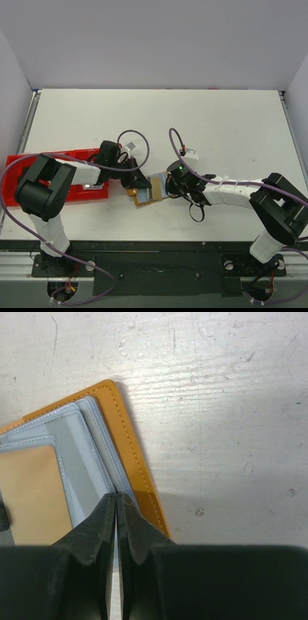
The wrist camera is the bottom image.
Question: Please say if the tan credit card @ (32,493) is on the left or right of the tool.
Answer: left

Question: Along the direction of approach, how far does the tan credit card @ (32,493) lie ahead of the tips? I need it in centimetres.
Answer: 0.8 cm

